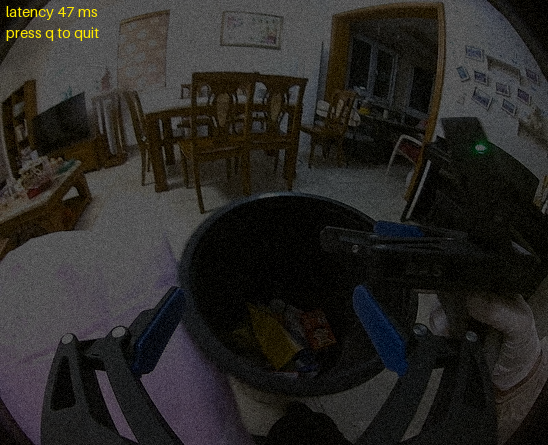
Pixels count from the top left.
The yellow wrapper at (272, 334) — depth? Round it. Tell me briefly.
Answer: The depth of the yellow wrapper at (272, 334) is 36 centimeters.
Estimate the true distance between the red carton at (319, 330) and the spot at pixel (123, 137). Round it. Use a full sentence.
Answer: The distance of the red carton at (319, 330) from the spot at pixel (123, 137) is about 335 centimeters.
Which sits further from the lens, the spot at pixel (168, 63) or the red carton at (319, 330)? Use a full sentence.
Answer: Given the red carton at (319, 330) and the spot at pixel (168, 63), the farther one from the lens is the spot at pixel (168, 63).
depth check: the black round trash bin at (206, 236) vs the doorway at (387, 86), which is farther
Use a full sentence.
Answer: Of the black round trash bin at (206, 236) and the doorway at (387, 86), the more remote from the camera is the doorway.
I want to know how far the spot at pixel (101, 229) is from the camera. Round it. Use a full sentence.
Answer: From the viewpoint of this photo, the spot at pixel (101, 229) is 128 centimeters away.
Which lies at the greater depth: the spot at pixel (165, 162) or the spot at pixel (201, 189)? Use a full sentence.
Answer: Of the spot at pixel (165, 162) and the spot at pixel (201, 189), the more remote from the camera is the spot at pixel (165, 162).
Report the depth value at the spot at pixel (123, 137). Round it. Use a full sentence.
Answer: Along the camera's viewing axis, the spot at pixel (123, 137) is 234 centimeters out.
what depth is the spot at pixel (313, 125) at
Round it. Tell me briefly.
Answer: The spot at pixel (313, 125) sits 263 centimeters from the camera.
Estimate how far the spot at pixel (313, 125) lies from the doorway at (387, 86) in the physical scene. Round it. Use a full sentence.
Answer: The vector from the doorway at (387, 86) to the spot at pixel (313, 125) has a length of 277 centimeters.
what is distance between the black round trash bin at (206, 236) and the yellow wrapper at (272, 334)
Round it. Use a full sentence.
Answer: The estimated distance from the yellow wrapper at (272, 334) to the black round trash bin at (206, 236) is 24 centimeters.
